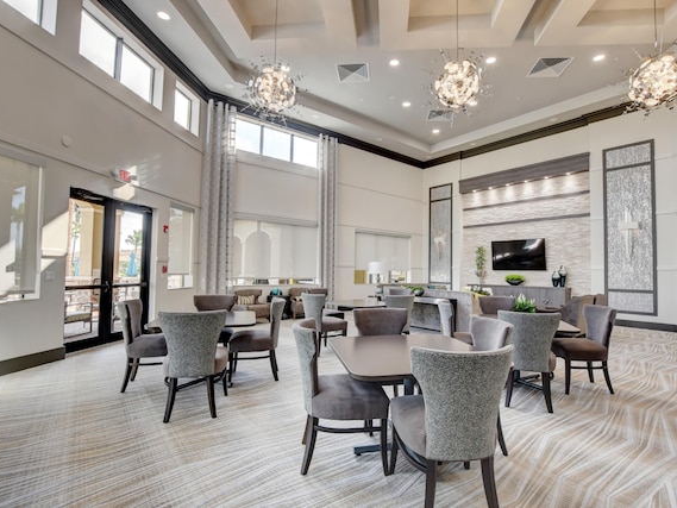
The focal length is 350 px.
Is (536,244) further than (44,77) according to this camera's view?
Yes

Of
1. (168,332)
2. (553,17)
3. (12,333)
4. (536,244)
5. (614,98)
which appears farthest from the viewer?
(536,244)

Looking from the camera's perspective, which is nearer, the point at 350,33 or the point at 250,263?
the point at 350,33

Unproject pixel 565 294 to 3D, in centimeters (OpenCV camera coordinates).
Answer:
(536, 95, 792)

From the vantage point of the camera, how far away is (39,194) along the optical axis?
4630 mm

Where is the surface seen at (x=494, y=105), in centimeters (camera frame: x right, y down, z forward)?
(418, -397, 908)

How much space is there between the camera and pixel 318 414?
2.22 meters

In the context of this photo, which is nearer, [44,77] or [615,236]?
[44,77]

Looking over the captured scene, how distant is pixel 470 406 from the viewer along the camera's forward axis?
1.62 meters

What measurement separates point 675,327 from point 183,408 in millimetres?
9624

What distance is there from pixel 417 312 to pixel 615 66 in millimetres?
6638

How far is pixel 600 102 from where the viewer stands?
8083 millimetres

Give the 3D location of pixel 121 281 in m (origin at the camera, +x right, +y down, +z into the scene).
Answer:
(-3.76, 0.48, 6.21)

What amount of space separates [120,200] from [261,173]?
3.80 metres

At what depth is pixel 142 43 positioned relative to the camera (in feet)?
19.9

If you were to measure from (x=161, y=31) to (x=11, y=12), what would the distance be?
2.37 meters

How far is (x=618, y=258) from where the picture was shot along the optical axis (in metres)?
8.19

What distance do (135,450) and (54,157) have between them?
13.5 ft

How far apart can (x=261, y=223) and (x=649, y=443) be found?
842 centimetres

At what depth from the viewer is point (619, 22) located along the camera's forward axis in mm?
5693

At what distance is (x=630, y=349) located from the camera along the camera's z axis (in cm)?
580

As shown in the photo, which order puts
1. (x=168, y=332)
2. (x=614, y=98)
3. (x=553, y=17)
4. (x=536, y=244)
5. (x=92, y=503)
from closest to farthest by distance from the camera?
(x=92, y=503), (x=168, y=332), (x=553, y=17), (x=614, y=98), (x=536, y=244)

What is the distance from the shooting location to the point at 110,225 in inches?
232
